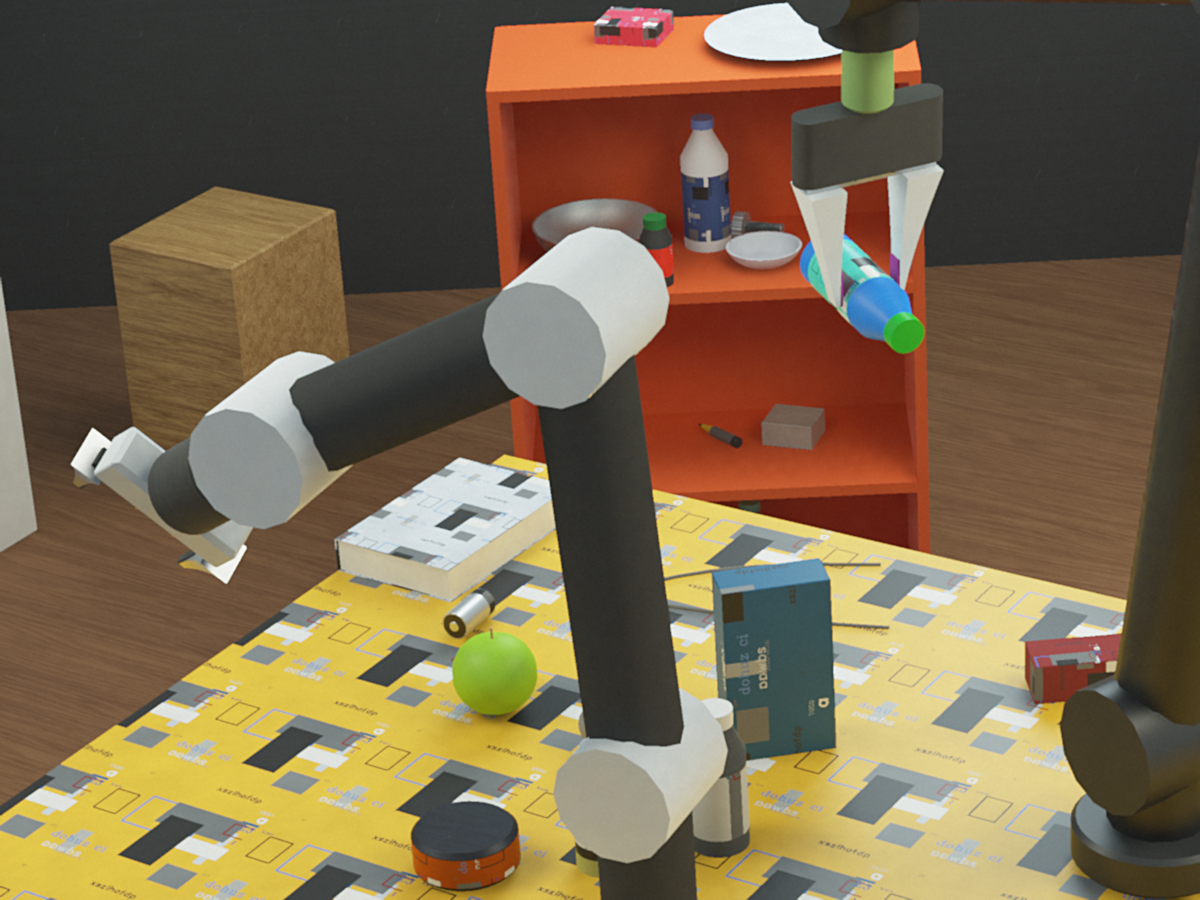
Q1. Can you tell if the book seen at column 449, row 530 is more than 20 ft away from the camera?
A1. no

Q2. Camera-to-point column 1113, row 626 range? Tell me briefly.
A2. Point column 1113, row 626 sits about 9.8 ft away.

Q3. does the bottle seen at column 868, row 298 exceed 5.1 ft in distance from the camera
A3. yes

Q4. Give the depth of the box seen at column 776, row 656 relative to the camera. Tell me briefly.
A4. Depth: 9.1 ft.

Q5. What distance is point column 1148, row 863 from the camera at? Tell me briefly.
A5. Estimated at 8.5 ft.

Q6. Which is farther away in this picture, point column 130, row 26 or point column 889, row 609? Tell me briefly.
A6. Point column 130, row 26 is deeper.

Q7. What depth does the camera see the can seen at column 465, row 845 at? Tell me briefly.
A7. It's 8.7 ft away.

